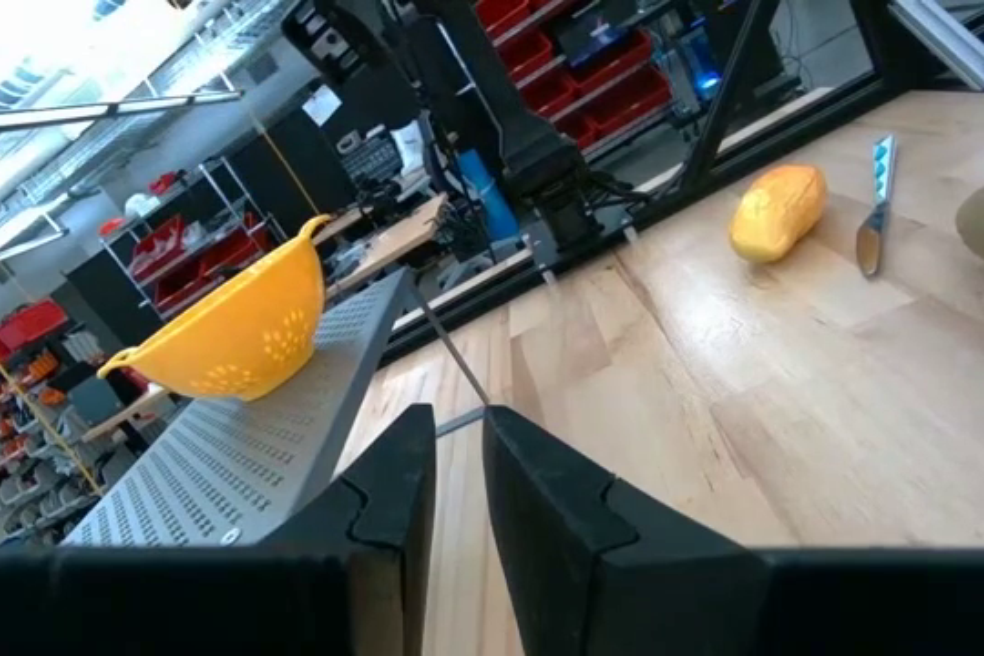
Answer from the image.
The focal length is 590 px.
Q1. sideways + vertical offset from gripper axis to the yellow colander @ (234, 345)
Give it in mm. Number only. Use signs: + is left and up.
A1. +117, -74

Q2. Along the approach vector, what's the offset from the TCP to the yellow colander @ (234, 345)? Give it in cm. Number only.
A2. 23.9

